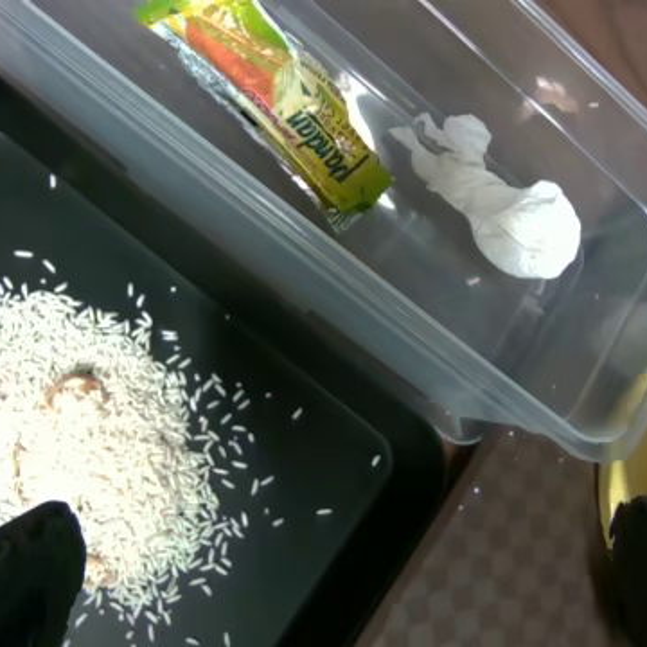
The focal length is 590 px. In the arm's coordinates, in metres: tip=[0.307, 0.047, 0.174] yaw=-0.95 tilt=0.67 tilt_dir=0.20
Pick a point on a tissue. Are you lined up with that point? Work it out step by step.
Tissue: at (502, 207)
Spot straight below the gripper: (216, 453)
Offset right in the image ≈ 0.127 m
Offset up in the image ≈ 0.119 m
Image right, in the arm's axes = (cos(yaw), sin(yaw)) = (cos(-0.95), sin(-0.95)) = (0.582, -0.813)
Image up, in the arm's axes = (-sin(yaw), cos(yaw)) = (0.813, 0.582)
Move = offset right * image right + offset up * image up = 0.127 * (0.582, -0.813) + 0.119 * (0.813, 0.582) = (0.171, -0.034) m
Target = tip + move = (0.307, 0.047) + (0.171, -0.034) = (0.478, 0.013) m
Distance to move = sqrt(0.171^2 + (-0.034)^2) = 0.174 m
Lined up (within 0.02 m)? 0.174 >= 0.02, so no
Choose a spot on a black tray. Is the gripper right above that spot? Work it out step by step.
Black tray: at (306, 523)
Spot straight below the gripper: (216, 453)
Offset right in the image ≈ 0.043 m
Offset up in the image ≈ -0.033 m
Image right, in the arm's axes = (cos(yaw), sin(yaw)) = (cos(-0.95), sin(-0.95)) = (0.582, -0.813)
Image up, in the arm's axes = (-sin(yaw), cos(yaw)) = (0.813, 0.582)
Move = offset right * image right + offset up * image up = 0.043 * (0.582, -0.813) + (-0.033) * (0.813, 0.582) = (-0.002, -0.054) m
Target = tip + move = (0.307, 0.047) + (-0.002, -0.054) = (0.305, -0.007) m
Distance to move = sqrt((-0.002)^2 + (-0.054)^2) = 0.054 m
Lined up (within 0.02 m)? 0.054 >= 0.02, so no
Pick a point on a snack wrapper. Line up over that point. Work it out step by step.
Snack wrapper: at (277, 108)
Spot straight below the gripper: (216, 453)
Offset right in the image ≈ 0.020 m
Offset up in the image ≈ 0.162 m
Image right, in the arm's axes = (cos(yaw), sin(yaw)) = (cos(-0.95), sin(-0.95)) = (0.582, -0.813)
Image up, in the arm's axes = (-sin(yaw), cos(yaw)) = (0.813, 0.582)
Move = offset right * image right + offset up * image up = 0.020 * (0.582, -0.813) + 0.162 * (0.813, 0.582) = (0.143, 0.078) m
Target = tip + move = (0.307, 0.047) + (0.143, 0.078) = (0.450, 0.125) m
Distance to move = sqrt(0.143^2 + 0.078^2) = 0.163 m
Lined up before moving (within 0.02 m)? 0.163 >= 0.02, so no
